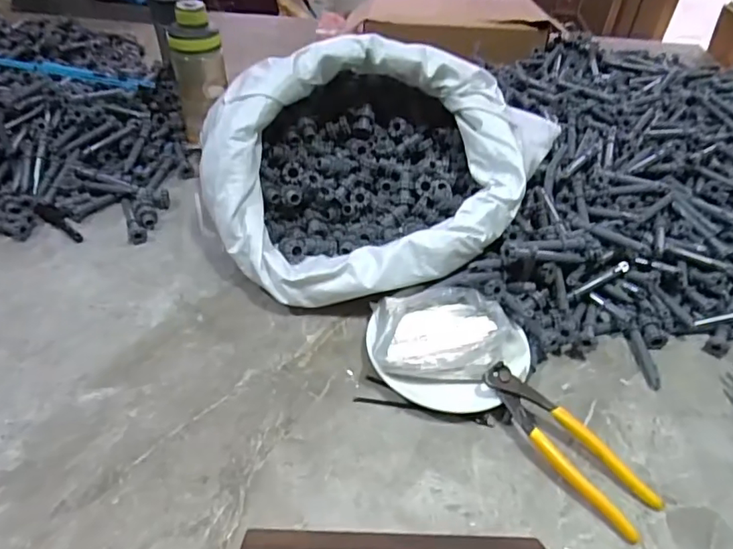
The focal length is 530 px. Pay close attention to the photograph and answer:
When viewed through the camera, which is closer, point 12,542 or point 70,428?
point 12,542

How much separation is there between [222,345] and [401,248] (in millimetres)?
203

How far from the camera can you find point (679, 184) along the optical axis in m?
0.688

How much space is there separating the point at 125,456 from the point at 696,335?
0.575 meters

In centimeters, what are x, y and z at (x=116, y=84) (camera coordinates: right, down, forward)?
(-39.7, -30.3, 83.8)

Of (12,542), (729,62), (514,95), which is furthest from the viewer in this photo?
(729,62)

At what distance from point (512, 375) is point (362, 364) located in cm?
14.1

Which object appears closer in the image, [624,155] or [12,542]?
[12,542]

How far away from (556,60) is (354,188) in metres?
0.504

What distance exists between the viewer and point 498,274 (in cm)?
52.6

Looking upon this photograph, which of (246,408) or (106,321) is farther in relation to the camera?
(106,321)

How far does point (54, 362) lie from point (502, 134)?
51.6 centimetres

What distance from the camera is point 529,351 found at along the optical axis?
1.685 feet

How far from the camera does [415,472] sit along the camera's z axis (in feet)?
1.431

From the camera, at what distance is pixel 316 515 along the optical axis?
1.333 feet

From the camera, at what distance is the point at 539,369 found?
0.525 m

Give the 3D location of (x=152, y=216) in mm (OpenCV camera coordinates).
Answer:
(-265, -72, 654)

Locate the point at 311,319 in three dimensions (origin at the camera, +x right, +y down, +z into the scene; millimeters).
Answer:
(-58, 47, 558)

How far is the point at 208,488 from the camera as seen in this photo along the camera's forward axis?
41.8 centimetres

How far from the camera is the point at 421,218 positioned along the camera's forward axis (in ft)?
2.024

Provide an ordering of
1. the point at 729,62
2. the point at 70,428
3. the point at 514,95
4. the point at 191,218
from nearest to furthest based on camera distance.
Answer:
1. the point at 70,428
2. the point at 191,218
3. the point at 514,95
4. the point at 729,62

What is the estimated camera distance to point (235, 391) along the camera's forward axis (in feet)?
1.595

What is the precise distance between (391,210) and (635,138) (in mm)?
376
